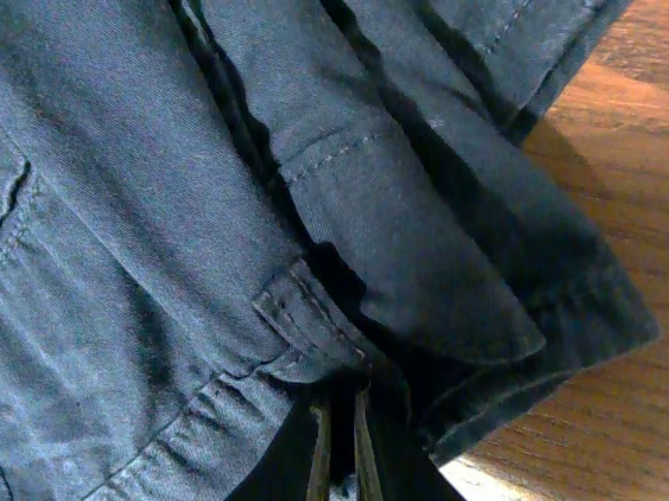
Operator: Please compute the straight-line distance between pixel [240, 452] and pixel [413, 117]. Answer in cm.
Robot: 9
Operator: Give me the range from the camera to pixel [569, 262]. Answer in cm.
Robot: 8
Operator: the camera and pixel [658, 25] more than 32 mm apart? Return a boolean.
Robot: true
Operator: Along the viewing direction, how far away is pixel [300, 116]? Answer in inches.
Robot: 4
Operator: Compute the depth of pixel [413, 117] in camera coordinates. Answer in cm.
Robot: 9
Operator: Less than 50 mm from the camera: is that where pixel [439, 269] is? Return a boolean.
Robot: false
